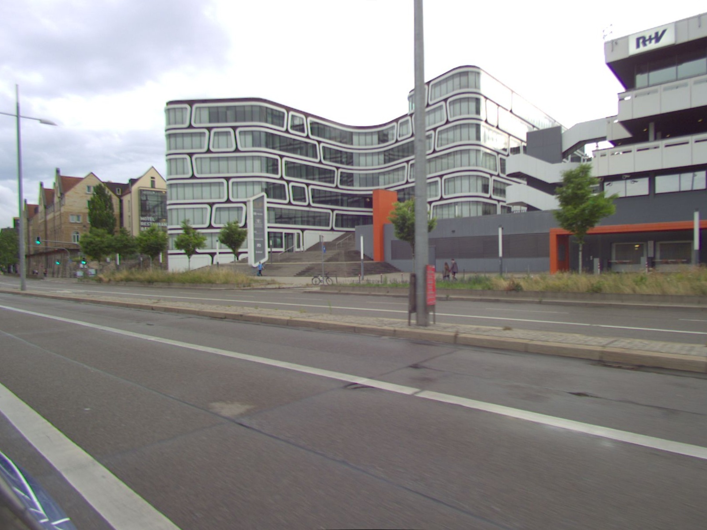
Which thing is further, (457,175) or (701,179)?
(457,175)

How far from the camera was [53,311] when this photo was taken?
17014 mm

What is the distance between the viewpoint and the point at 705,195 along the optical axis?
31.1 m

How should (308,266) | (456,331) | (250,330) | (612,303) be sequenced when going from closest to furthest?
(456,331), (250,330), (612,303), (308,266)

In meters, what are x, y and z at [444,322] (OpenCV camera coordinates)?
(2.06, 1.26, 9.87)

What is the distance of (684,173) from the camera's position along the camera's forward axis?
3208cm

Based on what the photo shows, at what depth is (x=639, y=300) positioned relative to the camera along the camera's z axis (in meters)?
16.2

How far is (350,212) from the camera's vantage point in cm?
7682

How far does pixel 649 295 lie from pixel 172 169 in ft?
208

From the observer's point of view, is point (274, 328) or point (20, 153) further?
point (20, 153)

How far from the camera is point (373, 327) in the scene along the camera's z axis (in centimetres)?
959

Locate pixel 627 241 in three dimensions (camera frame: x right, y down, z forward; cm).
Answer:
(2226, -187, 3484)

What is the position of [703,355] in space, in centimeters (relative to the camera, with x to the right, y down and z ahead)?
(475, 119, 578)

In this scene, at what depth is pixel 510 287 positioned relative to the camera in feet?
64.9

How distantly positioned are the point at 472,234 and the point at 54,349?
39.7m

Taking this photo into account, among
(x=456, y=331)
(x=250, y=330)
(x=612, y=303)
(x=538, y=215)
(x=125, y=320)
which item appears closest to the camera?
(x=456, y=331)

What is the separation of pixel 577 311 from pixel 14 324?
16985 millimetres

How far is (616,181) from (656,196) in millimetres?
3144

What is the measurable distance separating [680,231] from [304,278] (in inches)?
1237

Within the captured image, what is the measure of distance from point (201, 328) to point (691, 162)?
35.0m

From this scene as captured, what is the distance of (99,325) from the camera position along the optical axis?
12.2 m

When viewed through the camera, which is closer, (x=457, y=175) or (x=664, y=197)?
(x=664, y=197)

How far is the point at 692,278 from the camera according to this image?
16.1m
